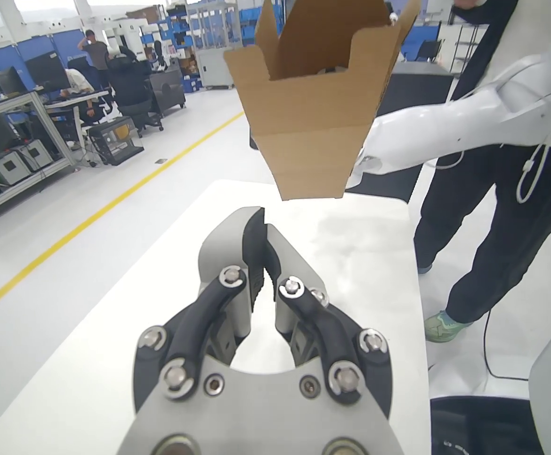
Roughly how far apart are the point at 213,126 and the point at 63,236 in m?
2.43

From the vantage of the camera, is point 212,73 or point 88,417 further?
point 212,73

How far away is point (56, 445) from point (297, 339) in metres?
0.45

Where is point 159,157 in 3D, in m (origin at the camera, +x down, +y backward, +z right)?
(-0.831, -2.574, -1.380)

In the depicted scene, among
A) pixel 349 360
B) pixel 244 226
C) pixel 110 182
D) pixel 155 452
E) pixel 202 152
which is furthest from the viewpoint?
pixel 202 152

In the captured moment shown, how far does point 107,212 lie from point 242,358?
79.20 inches

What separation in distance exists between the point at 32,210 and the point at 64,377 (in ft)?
8.46

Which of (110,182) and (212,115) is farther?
(212,115)

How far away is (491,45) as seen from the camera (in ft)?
1.80

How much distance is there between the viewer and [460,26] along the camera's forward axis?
4.47 m

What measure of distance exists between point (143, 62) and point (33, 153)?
7.801 feet

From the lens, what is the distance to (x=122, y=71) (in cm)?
306.7

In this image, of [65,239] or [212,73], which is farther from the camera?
[212,73]

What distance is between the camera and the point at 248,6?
518.3 centimetres

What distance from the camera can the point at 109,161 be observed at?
245.1 cm

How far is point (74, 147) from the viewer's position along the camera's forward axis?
254.3 cm

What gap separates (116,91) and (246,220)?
4307 mm

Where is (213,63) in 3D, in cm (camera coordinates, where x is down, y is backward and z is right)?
(-386.4, -509.1, -145.2)

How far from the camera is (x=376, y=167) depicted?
1.299 ft

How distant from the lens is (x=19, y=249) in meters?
1.51

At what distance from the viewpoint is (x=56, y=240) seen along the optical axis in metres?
1.56

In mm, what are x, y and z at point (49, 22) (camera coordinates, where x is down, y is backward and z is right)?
(-4201, -3738, -4599)

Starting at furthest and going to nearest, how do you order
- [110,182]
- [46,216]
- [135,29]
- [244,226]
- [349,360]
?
[135,29] → [110,182] → [46,216] → [244,226] → [349,360]
